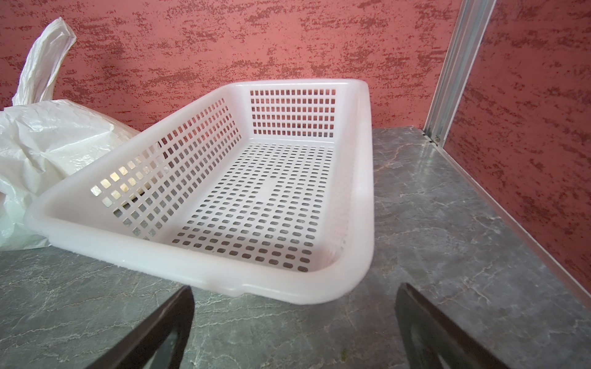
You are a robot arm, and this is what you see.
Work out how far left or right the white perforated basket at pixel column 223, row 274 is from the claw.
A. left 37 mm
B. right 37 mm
A. left 37 mm
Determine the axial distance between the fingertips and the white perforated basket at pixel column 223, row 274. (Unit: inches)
0.6 in
